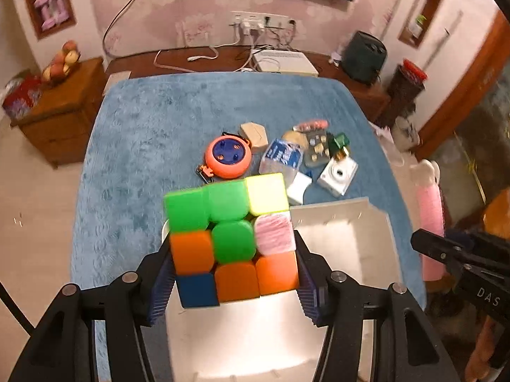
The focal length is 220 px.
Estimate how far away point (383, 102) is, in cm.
110.6
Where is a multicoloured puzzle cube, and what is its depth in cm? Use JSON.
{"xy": [231, 243], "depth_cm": 8.7}
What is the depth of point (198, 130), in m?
0.410
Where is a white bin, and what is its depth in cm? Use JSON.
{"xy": [355, 243], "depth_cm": 32.3}
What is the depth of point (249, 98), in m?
0.465
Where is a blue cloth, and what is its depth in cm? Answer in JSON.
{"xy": [160, 137], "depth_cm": 39.6}
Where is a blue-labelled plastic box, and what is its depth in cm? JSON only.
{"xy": [283, 154], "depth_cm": 33.7}
